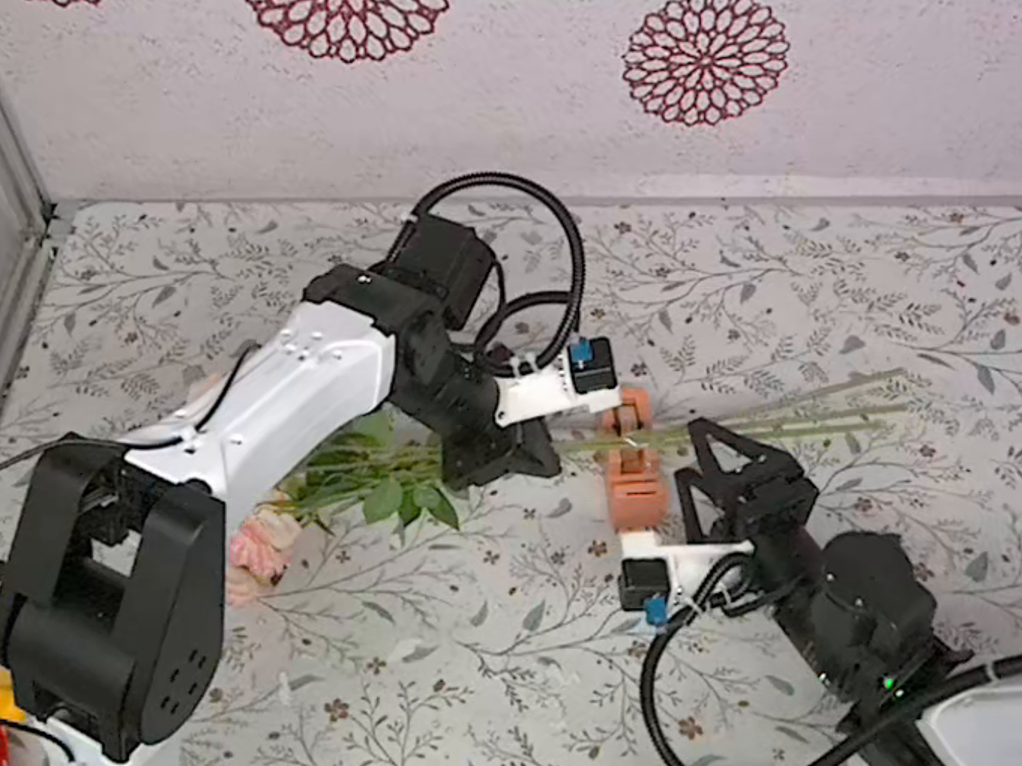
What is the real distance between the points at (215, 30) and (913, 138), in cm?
74.9
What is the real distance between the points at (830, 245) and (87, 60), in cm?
79.7
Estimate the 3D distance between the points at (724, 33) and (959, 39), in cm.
23.7
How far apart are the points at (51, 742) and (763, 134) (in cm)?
93.8
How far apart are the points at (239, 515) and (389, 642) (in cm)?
40.0
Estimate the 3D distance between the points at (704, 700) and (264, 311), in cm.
57.6
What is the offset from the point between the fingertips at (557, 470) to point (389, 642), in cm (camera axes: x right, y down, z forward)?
-13.8, 14.7, 3.8
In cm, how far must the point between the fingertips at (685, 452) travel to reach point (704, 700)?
20.6
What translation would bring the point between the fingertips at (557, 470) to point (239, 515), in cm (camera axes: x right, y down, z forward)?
-17.2, -2.3, -32.3
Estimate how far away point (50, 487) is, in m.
0.51
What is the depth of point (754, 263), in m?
1.19
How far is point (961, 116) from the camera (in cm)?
120.3
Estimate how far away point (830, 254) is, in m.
1.20
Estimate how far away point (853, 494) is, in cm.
101.7
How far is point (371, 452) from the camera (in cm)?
87.5
